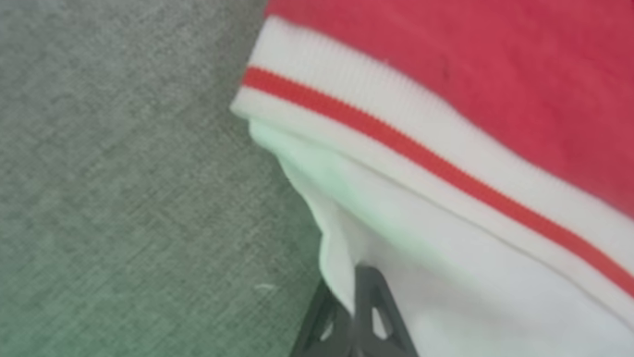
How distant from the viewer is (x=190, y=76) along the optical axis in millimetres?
100

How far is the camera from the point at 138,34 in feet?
0.32

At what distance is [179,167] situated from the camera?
9.7 centimetres

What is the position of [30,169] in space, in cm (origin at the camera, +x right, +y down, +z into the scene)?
(-5.5, -0.2, 9.2)

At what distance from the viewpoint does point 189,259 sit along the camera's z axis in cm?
9.6

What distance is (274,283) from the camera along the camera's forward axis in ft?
0.32

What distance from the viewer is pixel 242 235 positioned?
0.10m

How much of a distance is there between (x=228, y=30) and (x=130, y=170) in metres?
0.04

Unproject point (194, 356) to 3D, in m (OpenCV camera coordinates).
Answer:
(-0.025, 0.037, 0.094)

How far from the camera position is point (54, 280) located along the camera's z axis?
0.296 ft

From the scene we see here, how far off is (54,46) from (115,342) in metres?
0.06

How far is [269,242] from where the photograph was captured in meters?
0.10

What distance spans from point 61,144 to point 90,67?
0.054ft

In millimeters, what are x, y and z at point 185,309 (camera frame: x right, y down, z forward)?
(-27, 27, 95)

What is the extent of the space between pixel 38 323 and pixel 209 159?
1.76 inches

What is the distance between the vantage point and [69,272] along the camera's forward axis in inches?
3.59

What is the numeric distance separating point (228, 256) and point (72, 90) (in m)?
0.04

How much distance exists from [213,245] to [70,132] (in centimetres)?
3.5
